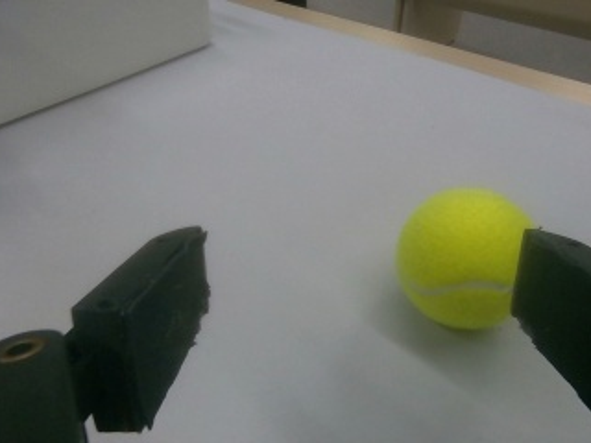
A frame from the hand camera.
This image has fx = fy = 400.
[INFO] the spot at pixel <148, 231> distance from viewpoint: 0.266 meters
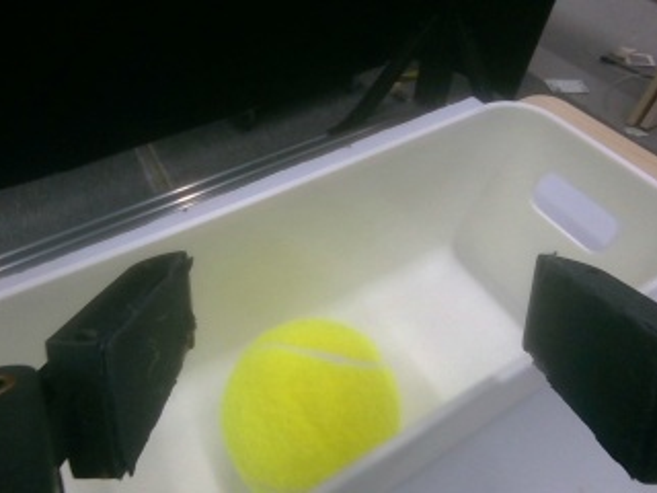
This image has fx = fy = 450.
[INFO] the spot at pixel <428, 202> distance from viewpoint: 0.215 meters
